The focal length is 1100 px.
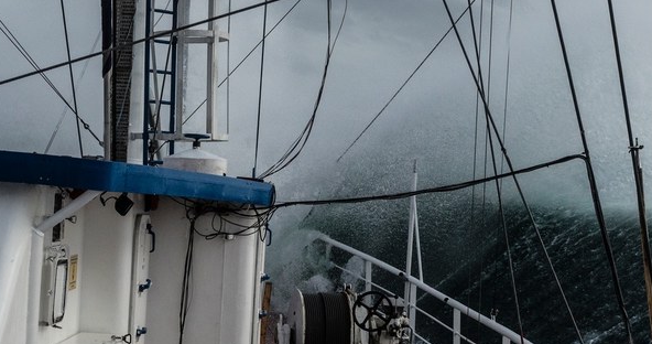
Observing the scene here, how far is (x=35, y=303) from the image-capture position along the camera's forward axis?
5.55 metres

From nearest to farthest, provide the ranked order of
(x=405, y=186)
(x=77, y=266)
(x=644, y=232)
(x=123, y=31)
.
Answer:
(x=644, y=232)
(x=77, y=266)
(x=123, y=31)
(x=405, y=186)

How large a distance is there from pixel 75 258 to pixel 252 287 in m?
1.84

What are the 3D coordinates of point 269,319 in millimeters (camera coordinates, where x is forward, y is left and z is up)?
(12968, 673, -1714)

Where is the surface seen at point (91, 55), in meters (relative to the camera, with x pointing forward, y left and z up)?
(5.89, 1.28, 0.63)

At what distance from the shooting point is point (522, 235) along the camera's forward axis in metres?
27.6

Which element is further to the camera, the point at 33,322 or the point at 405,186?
the point at 405,186

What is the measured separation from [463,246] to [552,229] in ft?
7.85

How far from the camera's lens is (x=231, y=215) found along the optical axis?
25.1 ft

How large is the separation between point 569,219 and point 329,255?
8239 mm

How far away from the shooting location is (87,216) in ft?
21.6

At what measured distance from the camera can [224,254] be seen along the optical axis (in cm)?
769

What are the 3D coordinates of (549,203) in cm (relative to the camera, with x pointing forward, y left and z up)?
(3143, -608, -83)

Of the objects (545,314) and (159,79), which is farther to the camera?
(545,314)

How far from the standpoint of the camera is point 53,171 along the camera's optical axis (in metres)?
5.33

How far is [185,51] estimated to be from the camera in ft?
30.5

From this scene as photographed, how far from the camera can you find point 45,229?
18.3ft

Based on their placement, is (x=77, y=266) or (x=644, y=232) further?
(x=77, y=266)

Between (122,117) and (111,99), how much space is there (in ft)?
1.50

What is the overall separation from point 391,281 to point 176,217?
798 inches

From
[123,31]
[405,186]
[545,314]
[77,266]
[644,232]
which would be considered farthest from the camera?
[405,186]

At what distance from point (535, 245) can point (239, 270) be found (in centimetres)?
1902

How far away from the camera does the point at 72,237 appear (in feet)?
20.8
